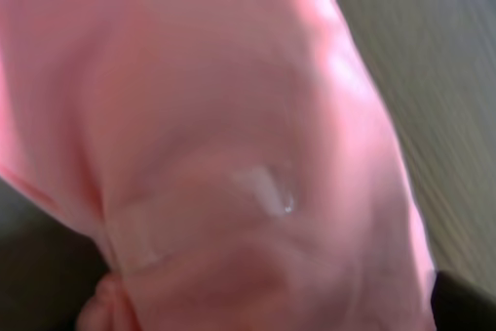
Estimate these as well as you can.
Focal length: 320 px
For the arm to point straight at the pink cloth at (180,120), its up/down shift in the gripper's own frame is 4.1 cm up.
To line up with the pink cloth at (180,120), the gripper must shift left.
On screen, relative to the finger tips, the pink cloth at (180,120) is higher.
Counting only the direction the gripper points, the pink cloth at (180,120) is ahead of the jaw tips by 3.8 cm.
